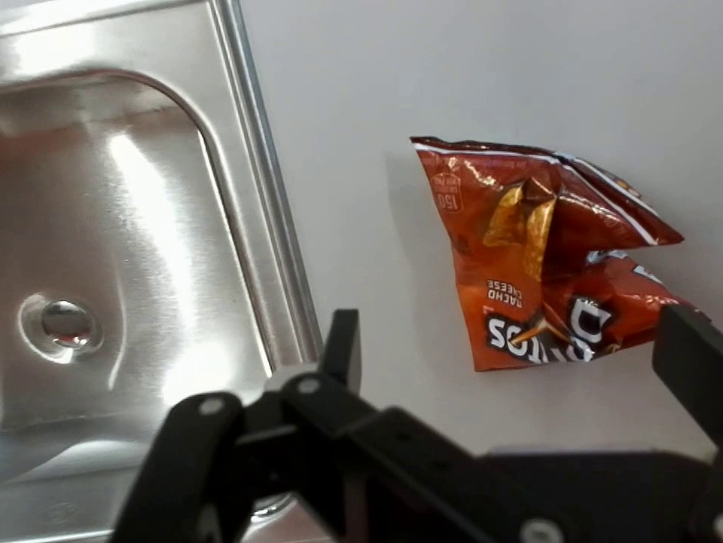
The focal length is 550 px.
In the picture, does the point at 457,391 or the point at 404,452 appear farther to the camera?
the point at 457,391

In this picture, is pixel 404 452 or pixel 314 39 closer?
pixel 404 452

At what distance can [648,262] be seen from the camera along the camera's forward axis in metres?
0.294

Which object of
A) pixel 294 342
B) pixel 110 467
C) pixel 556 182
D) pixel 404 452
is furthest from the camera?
pixel 110 467

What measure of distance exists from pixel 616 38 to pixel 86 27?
25.3cm

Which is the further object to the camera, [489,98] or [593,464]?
[489,98]

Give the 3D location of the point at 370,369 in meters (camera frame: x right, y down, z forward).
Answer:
(0.006, 0.059, 0.335)

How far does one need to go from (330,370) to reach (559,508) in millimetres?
64

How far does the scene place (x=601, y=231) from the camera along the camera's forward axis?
0.259 meters

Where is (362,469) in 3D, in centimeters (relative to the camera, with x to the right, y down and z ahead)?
(0.0, 3.3, 9.1)

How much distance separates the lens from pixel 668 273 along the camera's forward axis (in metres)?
0.296

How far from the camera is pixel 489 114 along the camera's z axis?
0.274 meters

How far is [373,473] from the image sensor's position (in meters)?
0.089

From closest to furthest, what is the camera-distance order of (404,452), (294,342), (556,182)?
(404,452)
(556,182)
(294,342)

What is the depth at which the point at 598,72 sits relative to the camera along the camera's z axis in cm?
26.3

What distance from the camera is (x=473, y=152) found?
0.861 feet

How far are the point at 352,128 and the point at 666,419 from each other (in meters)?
0.262

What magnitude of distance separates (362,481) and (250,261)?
9.06 inches

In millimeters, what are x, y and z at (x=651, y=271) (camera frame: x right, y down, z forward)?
(162, 0, 296)

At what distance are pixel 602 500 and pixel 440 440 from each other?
0.026m

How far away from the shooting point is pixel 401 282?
0.313 meters

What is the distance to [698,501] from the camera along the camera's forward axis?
71 millimetres

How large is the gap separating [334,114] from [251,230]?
0.252 feet
